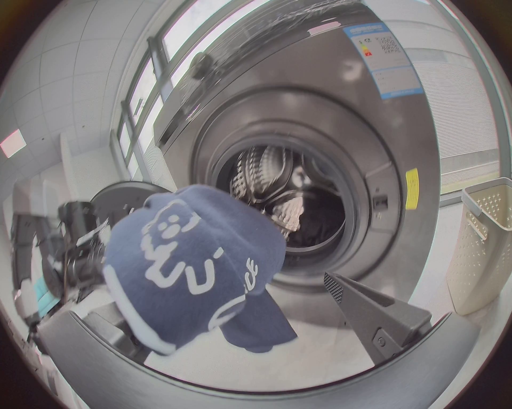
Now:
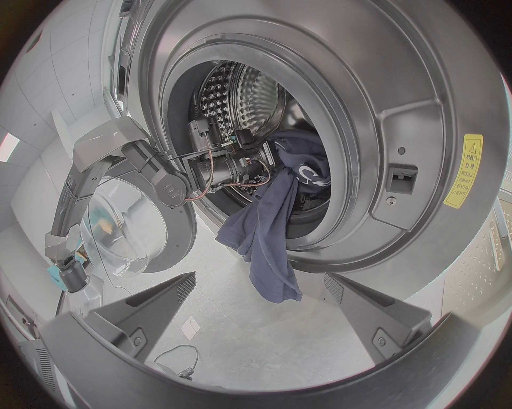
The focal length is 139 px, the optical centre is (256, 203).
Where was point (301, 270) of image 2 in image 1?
[325, 297]
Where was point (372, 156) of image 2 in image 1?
[364, 195]
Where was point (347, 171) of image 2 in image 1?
[353, 205]
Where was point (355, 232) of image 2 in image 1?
[363, 243]
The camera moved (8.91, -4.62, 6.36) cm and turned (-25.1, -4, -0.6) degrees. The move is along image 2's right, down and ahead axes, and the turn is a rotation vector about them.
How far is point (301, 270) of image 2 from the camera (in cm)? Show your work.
Same point in image 1: (325, 297)
Lens distortion: too large to triangulate
Estimated depth ≈ 26.2 cm
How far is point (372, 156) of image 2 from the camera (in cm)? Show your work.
Same point in image 1: (364, 195)
Lens distortion: too large to triangulate
Estimated depth ≈ 7.4 cm
